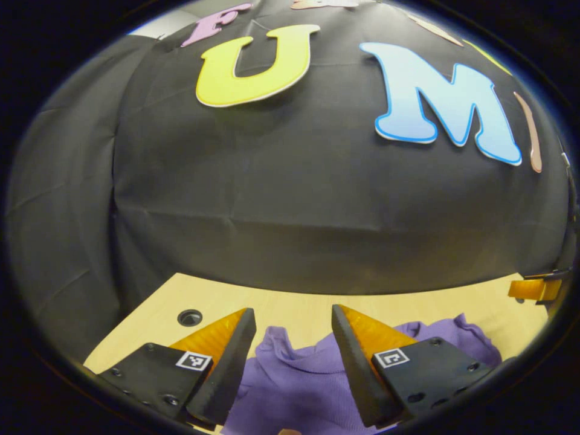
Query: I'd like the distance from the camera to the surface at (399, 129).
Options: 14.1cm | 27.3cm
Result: 27.3cm
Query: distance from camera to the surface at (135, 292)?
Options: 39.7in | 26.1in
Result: 26.1in
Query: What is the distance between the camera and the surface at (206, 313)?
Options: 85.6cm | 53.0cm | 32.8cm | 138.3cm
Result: 32.8cm
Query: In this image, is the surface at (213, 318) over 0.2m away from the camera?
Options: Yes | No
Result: Yes
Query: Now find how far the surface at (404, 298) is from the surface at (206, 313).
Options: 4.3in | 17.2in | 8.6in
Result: 17.2in
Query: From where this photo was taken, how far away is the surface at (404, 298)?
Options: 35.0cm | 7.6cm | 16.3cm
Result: 35.0cm
